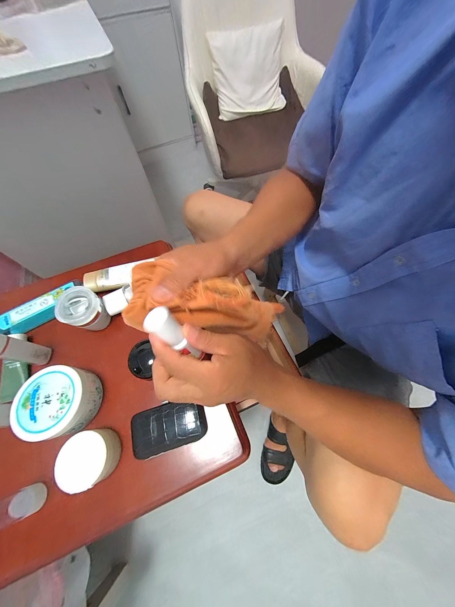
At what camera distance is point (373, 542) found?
0.258 metres

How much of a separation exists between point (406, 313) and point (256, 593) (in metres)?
0.847

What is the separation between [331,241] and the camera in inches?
11.75

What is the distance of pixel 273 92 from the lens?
85.9 centimetres

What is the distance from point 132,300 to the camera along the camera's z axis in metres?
0.227

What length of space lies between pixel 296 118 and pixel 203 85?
0.385 metres

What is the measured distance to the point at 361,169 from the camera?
8.65 inches

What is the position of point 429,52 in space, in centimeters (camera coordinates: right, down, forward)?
(14.2, -17.7, 14.7)

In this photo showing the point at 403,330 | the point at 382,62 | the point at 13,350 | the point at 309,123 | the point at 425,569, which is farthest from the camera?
the point at 425,569

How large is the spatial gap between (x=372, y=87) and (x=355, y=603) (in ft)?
3.679

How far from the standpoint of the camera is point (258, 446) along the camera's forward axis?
71.8 centimetres

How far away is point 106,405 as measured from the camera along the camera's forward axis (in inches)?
13.46

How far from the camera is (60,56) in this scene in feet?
1.707

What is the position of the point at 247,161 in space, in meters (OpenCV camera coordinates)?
(0.076, -0.537, 0.788)

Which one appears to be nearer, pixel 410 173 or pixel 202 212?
pixel 410 173

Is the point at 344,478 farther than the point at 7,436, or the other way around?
the point at 7,436

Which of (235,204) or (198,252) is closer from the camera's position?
(198,252)

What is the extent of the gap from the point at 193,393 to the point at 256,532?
713mm

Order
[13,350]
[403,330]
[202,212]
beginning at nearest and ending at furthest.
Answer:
[403,330], [13,350], [202,212]

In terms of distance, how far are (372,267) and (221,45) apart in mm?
1035

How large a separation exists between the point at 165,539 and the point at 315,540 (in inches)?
17.69

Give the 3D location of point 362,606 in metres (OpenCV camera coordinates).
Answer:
(0.374, 0.838, 0.575)

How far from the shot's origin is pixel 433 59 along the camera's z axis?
0.147 meters
